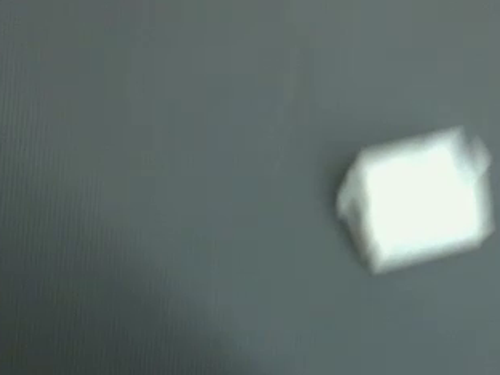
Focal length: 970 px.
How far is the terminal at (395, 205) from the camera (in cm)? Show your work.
True size ≈ 3.5 cm
Endpoints: (339, 219), (488, 182)
Size in pixels = √((488 − 339)² + (219 − 182)²) = 154 px
Depth = focal length × true size ÷ size in pixels = 970 × 3.5 ÷ 154 = 22.0 cm
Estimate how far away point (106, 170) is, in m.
0.21
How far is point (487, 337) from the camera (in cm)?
22.3
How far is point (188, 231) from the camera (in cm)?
21.6
